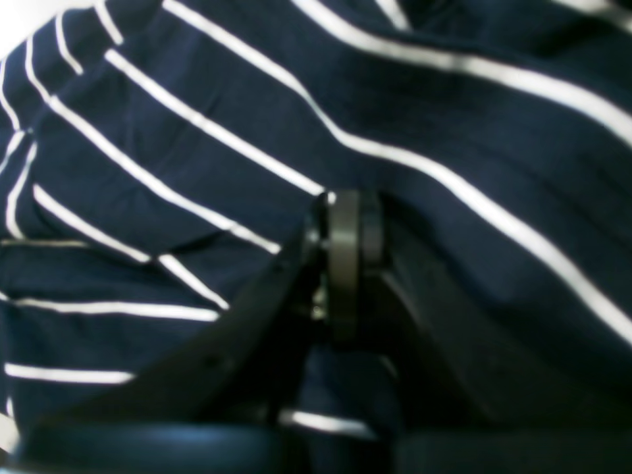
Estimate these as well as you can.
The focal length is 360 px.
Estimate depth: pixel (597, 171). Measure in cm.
Roughly 8.5cm from the viewpoint.
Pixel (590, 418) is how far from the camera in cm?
It's about 4.6cm away.
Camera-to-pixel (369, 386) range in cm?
Around 10.2cm.
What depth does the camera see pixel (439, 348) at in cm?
6.0cm.
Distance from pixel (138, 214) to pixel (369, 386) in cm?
It's about 10.0cm.
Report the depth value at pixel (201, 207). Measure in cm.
Estimated at 13.0cm.
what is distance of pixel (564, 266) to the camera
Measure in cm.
Close to 8.4cm.
